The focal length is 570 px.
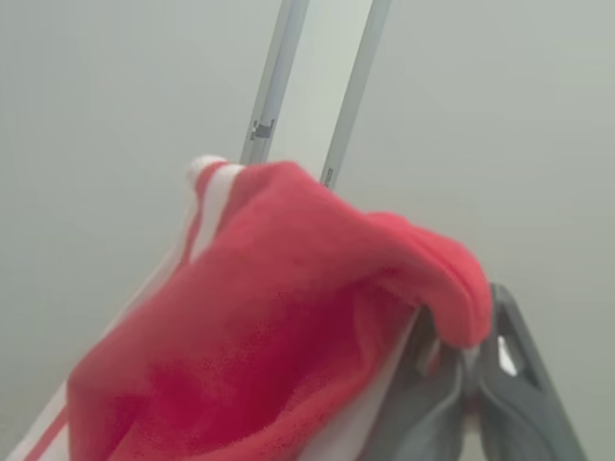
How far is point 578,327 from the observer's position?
81.6 cm

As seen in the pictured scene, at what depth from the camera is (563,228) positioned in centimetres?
80.0

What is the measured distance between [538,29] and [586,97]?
11.7 cm

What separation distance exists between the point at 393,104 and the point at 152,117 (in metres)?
0.330

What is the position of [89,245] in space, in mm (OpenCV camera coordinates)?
(-287, 22, 902)

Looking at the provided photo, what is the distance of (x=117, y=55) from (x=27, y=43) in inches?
4.23

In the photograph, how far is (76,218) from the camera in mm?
863

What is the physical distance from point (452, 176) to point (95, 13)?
0.490 meters

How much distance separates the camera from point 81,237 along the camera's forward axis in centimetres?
88.3

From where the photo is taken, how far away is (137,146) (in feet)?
2.828

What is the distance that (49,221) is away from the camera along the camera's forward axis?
834mm

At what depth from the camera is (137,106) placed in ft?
2.754

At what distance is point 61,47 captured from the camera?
0.740m

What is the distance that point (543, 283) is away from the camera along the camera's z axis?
82.9 cm

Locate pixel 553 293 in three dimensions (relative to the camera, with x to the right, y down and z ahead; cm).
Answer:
(37.1, 9.5, 82.4)

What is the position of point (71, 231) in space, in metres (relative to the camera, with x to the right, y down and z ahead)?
(-0.296, 0.003, 0.865)

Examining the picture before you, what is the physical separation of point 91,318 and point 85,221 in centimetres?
16.7
